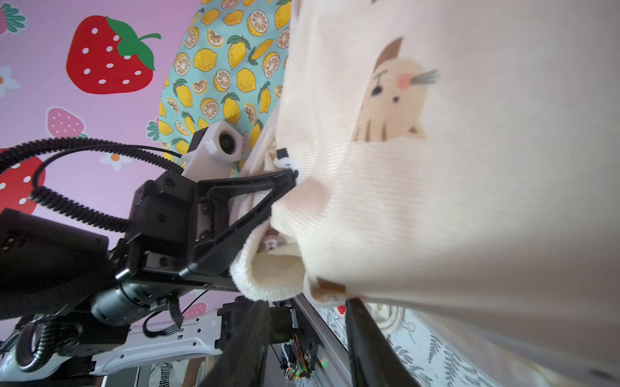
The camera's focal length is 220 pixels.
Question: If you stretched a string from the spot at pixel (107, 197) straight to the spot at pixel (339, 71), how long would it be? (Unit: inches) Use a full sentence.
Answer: The segment joining the spot at pixel (107, 197) and the spot at pixel (339, 71) has a length of 28 in.

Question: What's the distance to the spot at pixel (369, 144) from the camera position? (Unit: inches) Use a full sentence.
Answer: The picture puts the spot at pixel (369, 144) at a depth of 3 in.

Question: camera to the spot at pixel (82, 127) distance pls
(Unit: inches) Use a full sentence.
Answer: In this image, the depth of the spot at pixel (82, 127) is roughly 21 in.

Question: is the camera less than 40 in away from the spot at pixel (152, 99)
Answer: Yes

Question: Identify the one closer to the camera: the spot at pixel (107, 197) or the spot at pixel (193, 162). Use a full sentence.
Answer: Between the spot at pixel (107, 197) and the spot at pixel (193, 162), the one more in the foreground is the spot at pixel (193, 162).

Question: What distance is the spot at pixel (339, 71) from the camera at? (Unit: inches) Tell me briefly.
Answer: The spot at pixel (339, 71) sits 4 in from the camera.

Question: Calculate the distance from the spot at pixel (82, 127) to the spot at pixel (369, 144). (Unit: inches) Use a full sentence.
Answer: Between the spot at pixel (82, 127) and the spot at pixel (369, 144), the distance is 29 in.

